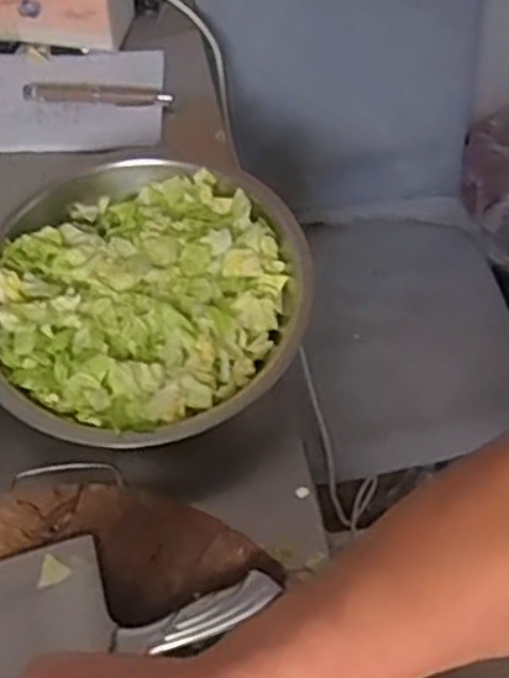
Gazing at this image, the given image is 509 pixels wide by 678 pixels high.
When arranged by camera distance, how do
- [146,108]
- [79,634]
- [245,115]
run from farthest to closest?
[245,115] > [146,108] > [79,634]

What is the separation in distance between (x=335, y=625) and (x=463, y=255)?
1046 millimetres

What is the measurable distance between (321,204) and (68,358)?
0.728 meters

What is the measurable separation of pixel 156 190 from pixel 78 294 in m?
0.140

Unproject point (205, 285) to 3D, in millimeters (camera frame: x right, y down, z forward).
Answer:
(-43, -48, 736)

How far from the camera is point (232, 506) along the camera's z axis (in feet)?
2.303

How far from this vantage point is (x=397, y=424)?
3.690ft

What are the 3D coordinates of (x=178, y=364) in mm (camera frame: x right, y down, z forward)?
(-65, 22, 707)

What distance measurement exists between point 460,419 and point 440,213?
14.77 inches

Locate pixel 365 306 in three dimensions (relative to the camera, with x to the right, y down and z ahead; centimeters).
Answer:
(16.5, -4.9, 123.0)

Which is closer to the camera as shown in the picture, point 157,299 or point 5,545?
point 5,545

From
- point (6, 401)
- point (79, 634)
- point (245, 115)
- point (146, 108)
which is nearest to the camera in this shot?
point (79, 634)

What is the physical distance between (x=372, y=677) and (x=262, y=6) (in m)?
0.993

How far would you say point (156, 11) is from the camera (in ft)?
3.304

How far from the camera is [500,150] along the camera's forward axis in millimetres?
1250

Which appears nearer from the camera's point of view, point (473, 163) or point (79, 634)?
point (79, 634)

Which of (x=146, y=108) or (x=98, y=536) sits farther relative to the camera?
(x=146, y=108)

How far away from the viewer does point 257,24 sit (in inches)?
45.69

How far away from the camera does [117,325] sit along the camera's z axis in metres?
0.709

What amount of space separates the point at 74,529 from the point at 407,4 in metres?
0.944

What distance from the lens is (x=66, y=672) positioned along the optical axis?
0.340m

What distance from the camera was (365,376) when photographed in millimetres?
1151

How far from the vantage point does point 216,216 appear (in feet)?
2.542
